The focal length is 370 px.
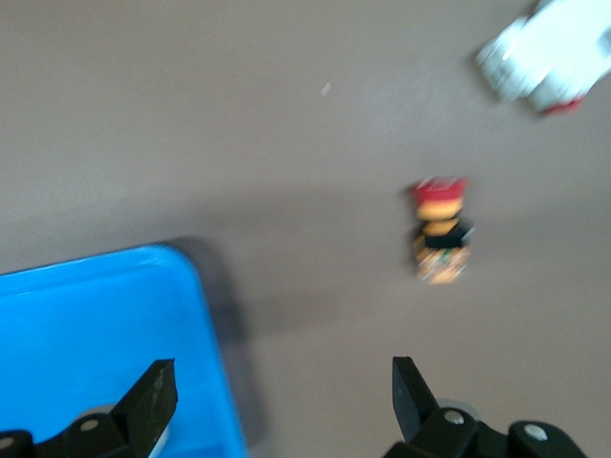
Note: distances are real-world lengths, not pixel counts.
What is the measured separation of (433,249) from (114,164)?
280 mm

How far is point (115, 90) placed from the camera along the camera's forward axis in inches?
12.17

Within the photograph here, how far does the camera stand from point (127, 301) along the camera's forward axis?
340 millimetres

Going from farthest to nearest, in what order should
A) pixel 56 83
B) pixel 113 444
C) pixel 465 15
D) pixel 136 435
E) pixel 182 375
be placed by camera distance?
1. pixel 182 375
2. pixel 56 83
3. pixel 465 15
4. pixel 136 435
5. pixel 113 444

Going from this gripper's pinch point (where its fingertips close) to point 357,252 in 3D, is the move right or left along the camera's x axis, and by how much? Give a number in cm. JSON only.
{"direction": "right", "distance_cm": 5.4}

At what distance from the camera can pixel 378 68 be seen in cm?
29.2

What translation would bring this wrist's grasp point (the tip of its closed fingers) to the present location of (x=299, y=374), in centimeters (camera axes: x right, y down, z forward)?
(0.3, 7.7, 18.5)

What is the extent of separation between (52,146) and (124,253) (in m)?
0.121

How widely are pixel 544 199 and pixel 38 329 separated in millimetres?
472

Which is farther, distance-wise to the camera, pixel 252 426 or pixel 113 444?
pixel 252 426

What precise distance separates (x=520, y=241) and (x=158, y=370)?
0.296 meters

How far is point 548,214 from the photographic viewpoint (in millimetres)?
305

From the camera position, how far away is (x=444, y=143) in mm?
300

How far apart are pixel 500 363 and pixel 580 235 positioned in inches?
5.16

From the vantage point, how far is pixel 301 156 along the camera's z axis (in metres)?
0.309

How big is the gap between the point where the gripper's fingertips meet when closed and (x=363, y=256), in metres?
0.173

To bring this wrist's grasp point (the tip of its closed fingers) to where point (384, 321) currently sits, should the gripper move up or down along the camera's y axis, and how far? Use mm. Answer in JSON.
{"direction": "down", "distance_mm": 22}

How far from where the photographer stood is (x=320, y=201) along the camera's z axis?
31.5cm

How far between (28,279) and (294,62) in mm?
284

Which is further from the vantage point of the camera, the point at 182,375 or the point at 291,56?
the point at 182,375

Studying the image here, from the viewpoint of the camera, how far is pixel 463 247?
28.9 cm

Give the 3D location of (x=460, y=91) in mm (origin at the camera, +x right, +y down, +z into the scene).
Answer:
(121, -111, 291)

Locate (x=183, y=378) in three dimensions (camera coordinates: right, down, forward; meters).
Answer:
(-0.119, 0.142, 0.353)

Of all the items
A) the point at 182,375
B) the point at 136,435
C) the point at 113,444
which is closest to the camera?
the point at 113,444

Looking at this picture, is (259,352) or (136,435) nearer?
(136,435)

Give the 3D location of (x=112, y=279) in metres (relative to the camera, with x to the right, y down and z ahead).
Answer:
(-0.179, 0.045, 0.336)

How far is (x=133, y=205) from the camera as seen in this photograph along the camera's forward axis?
327mm
